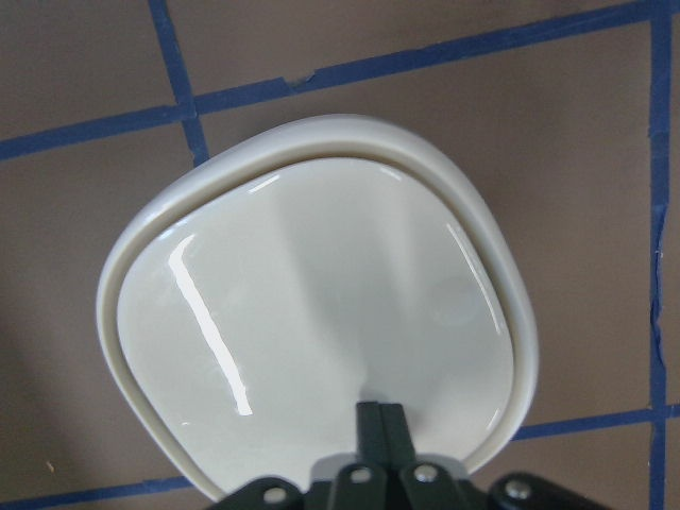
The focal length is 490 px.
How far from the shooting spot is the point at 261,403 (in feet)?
0.500

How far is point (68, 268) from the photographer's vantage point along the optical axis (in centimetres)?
28.9

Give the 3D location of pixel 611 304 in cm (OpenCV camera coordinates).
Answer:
(15.6, 3.1, 28.8)

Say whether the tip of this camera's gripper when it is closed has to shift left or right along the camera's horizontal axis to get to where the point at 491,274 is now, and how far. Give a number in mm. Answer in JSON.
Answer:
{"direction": "right", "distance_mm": 32}

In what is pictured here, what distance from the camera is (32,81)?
255 mm

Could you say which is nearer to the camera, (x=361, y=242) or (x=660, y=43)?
(x=361, y=242)

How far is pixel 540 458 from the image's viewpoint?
0.323 metres

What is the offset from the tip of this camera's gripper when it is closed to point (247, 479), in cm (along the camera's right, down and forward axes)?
(-4.4, 1.6, 0.4)

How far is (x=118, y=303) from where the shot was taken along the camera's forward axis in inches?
5.52

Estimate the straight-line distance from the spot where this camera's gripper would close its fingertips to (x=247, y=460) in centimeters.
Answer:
4.4

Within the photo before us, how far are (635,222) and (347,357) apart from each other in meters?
0.210

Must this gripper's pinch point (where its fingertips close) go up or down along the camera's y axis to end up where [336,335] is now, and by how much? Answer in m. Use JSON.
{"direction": "up", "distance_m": 0.036}

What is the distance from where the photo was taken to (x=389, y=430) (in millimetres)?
138

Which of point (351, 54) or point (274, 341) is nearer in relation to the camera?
point (274, 341)

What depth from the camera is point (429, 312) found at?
14.1cm

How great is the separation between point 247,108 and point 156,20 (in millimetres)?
60

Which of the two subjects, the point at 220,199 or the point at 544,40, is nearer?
the point at 220,199

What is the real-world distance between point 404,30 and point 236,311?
6.87 inches

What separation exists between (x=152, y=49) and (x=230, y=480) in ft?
0.680

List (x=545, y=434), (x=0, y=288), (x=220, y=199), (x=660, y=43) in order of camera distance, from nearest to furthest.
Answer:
(x=220, y=199)
(x=660, y=43)
(x=0, y=288)
(x=545, y=434)

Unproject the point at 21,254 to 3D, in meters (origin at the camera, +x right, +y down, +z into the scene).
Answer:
(-0.191, 0.002, 0.287)

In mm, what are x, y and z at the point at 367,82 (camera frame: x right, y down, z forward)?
(11, -87, 252)

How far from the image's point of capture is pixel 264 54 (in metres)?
0.249

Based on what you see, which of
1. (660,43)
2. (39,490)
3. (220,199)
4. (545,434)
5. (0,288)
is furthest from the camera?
(39,490)

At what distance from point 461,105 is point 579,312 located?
0.141m

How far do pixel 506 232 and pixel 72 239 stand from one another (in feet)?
0.814

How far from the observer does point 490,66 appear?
0.815 feet
